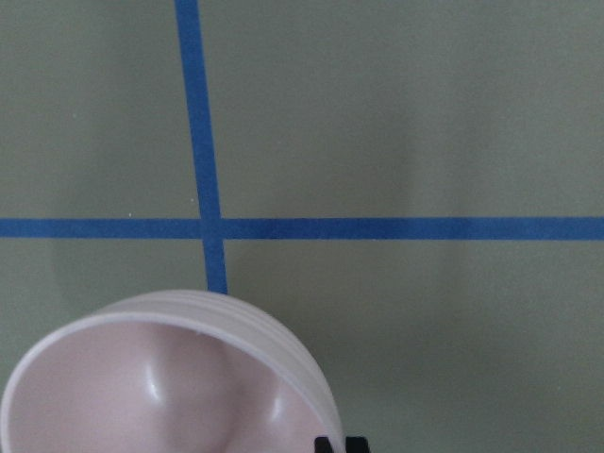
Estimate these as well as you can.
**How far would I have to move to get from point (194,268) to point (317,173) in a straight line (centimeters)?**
The distance separating point (194,268) and point (317,173) is roughly 7.6cm.

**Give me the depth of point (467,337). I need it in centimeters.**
The z-distance from the camera to point (467,337) is 19.9cm.

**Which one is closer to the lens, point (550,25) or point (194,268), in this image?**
Comparing point (550,25) with point (194,268), the nearer to the camera is point (550,25).

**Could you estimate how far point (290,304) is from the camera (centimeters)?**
Point (290,304) has a depth from the camera of 20.7cm.

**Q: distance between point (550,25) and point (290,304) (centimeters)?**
As the crow flies, point (550,25) to point (290,304) is 15.7cm.

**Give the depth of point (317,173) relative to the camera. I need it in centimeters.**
The distance from the camera to point (317,173) is 19.0cm.

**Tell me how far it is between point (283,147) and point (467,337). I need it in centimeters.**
The direct distance between point (283,147) and point (467,337) works out to 12.0cm.

